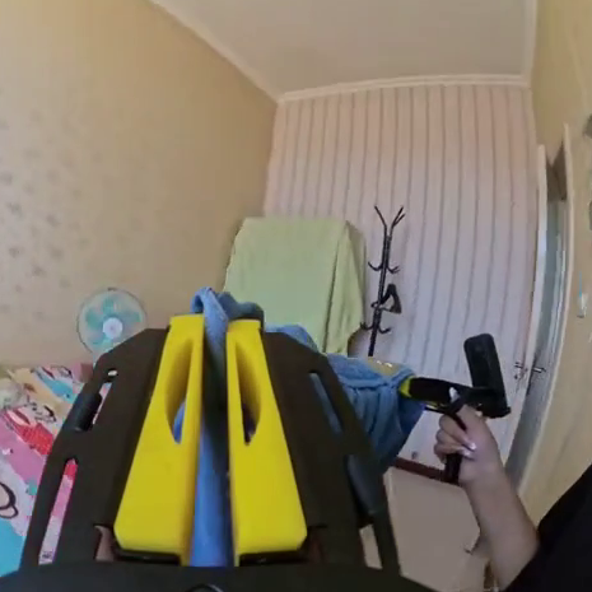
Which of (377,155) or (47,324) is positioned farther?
(377,155)

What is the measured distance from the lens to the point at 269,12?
1.788 metres

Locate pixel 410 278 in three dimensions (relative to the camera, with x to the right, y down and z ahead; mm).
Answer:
(734, -118, 2270)

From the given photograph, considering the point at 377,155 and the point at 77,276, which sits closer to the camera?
the point at 77,276

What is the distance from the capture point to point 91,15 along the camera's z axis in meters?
1.315

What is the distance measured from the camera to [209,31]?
1933mm

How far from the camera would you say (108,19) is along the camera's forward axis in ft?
4.606

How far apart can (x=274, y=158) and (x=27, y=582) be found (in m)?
2.914

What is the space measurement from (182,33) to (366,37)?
3.725 ft

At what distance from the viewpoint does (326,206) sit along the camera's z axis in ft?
8.256

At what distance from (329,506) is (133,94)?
2118 millimetres

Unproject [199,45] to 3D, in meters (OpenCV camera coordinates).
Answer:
(-0.540, -1.630, 1.949)

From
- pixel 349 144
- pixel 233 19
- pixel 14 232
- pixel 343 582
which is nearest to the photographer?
pixel 343 582

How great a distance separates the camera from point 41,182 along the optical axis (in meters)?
1.310

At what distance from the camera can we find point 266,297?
2316 mm

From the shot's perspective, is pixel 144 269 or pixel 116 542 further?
pixel 144 269

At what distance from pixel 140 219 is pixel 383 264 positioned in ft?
4.793

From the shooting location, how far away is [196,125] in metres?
2.058

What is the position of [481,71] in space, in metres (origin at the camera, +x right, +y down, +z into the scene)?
(1.337, -1.524, 2.082)

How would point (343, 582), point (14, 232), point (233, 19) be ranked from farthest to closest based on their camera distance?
1. point (233, 19)
2. point (14, 232)
3. point (343, 582)

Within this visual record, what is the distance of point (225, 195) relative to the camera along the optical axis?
239.0 centimetres

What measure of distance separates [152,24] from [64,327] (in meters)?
1.788

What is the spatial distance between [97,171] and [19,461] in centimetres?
139.8
